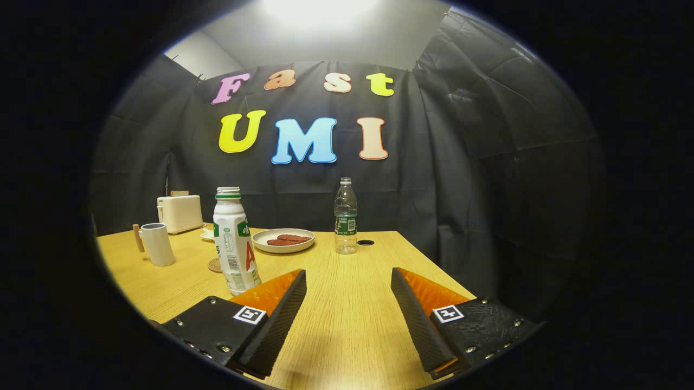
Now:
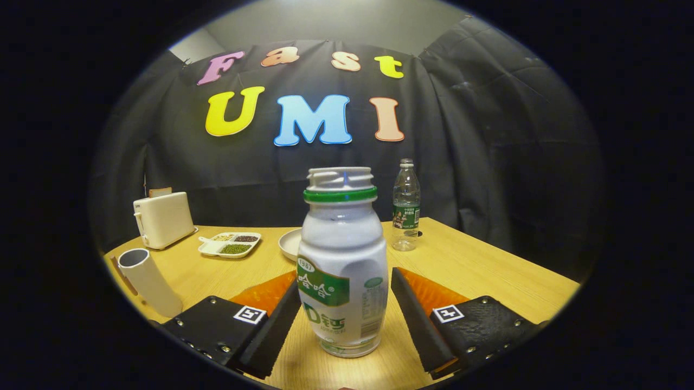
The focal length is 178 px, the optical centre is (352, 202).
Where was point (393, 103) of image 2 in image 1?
[380, 122]
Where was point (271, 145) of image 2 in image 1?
[269, 163]
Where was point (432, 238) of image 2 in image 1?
[378, 248]
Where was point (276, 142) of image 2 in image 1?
[273, 160]
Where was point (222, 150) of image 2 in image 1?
[231, 164]
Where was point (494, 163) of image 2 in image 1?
[476, 177]
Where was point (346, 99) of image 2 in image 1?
[333, 122]
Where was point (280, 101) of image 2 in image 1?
[277, 124]
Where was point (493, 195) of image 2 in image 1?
[473, 211]
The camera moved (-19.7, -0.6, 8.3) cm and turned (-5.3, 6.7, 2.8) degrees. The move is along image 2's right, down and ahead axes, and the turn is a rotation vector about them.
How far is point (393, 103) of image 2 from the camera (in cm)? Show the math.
In image 1: (380, 122)
Lens distortion: too large to triangulate
Estimated depth ≈ 80.0 cm
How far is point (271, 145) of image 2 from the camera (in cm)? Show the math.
In image 1: (269, 163)
Lens distortion: too large to triangulate
Estimated depth ≈ 72.0 cm
